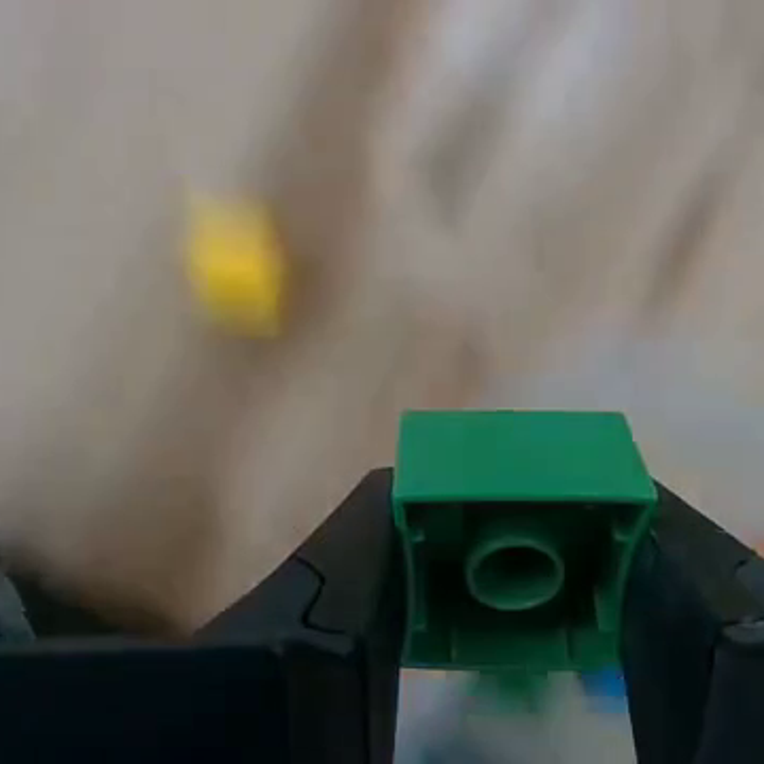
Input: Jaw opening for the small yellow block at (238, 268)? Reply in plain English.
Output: About 0.041 metres, judging by the image.
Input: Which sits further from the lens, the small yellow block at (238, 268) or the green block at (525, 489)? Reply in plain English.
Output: Looks like the small yellow block.
